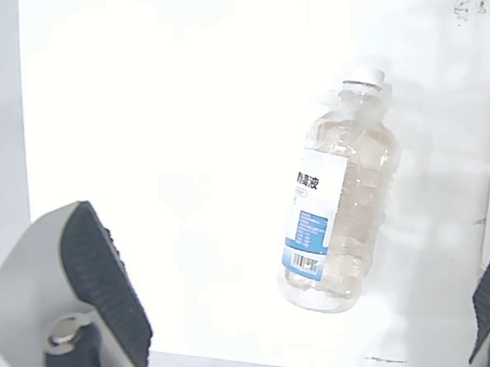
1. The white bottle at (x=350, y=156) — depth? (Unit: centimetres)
27.7
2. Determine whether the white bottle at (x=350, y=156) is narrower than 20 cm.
yes
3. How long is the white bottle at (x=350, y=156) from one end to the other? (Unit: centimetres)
18.8
